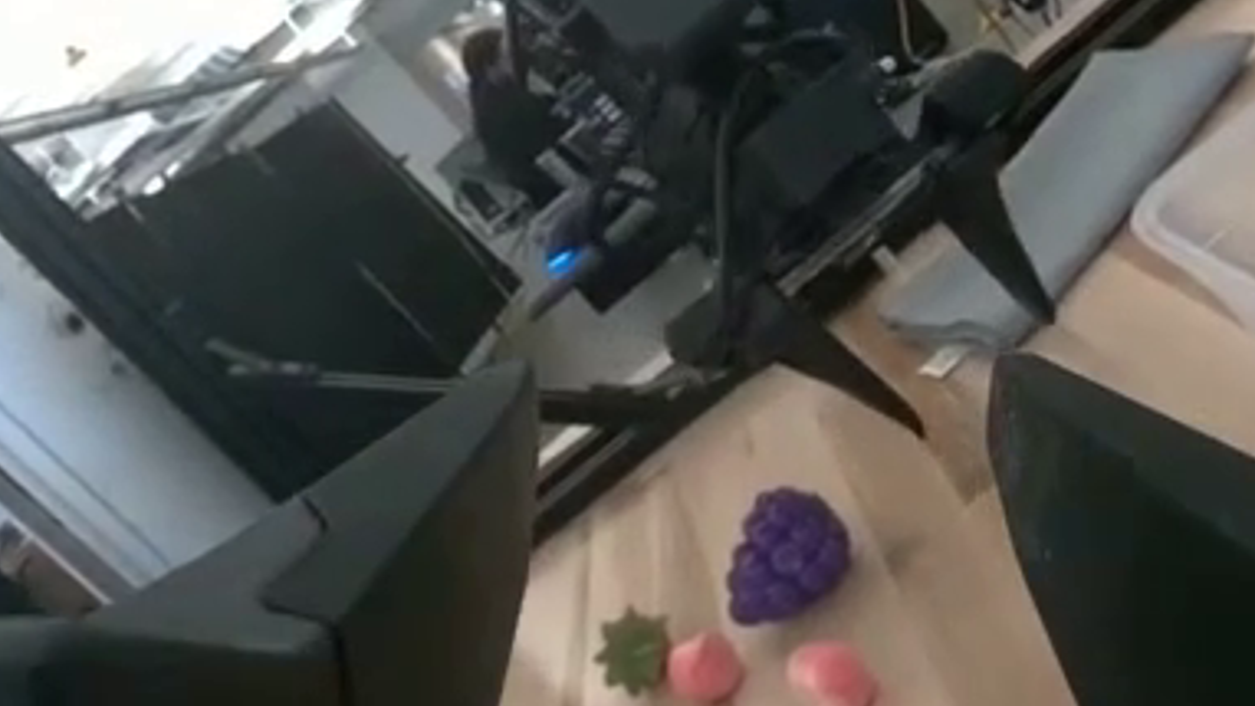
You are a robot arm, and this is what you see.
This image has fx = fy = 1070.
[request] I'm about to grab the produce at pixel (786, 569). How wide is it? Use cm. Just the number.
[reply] 5.1
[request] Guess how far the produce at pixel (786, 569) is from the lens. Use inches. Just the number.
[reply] 18.4
